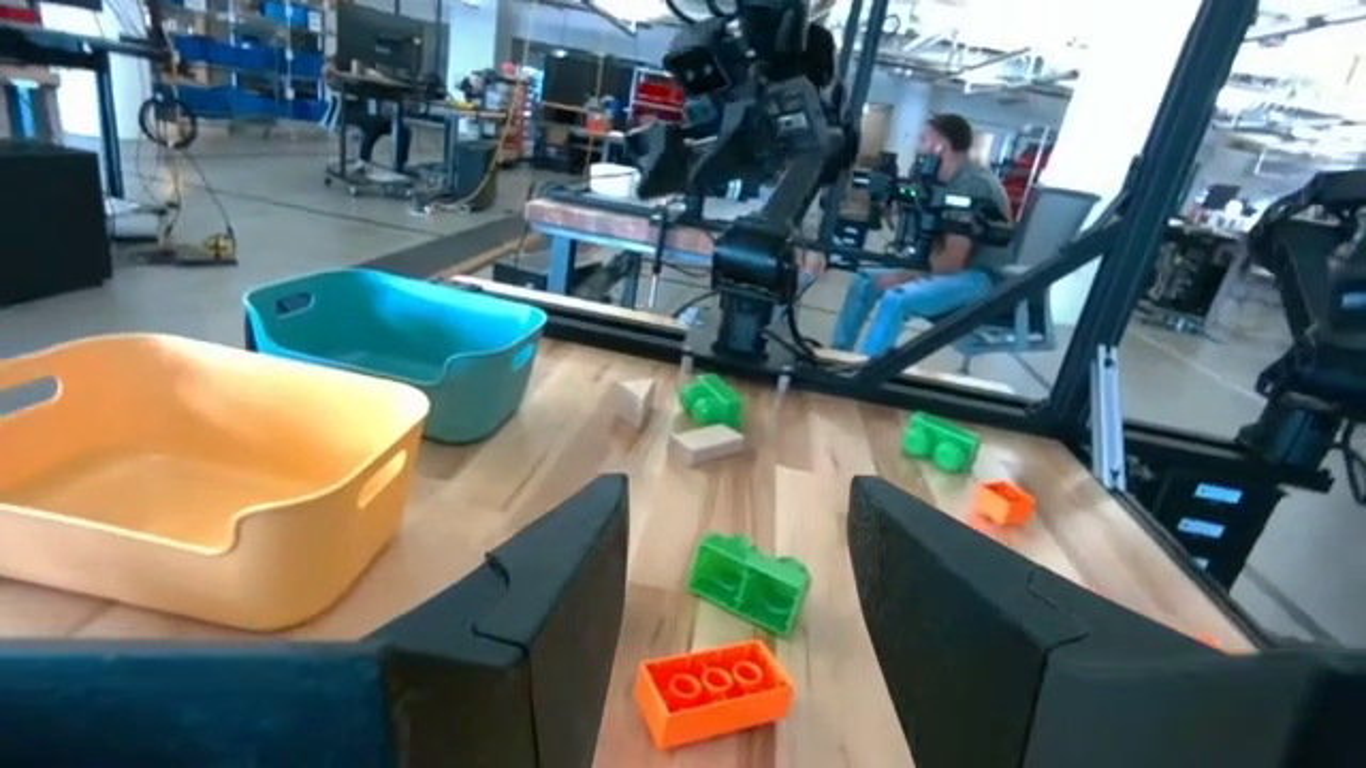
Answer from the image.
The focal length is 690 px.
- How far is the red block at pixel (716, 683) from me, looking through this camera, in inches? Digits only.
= 12.4
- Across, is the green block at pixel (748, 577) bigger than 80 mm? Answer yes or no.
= no
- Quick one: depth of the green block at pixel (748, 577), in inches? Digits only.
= 15.0
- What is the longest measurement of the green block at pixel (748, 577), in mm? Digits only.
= 65
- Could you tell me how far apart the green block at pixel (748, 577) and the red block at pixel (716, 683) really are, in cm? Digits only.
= 7.7
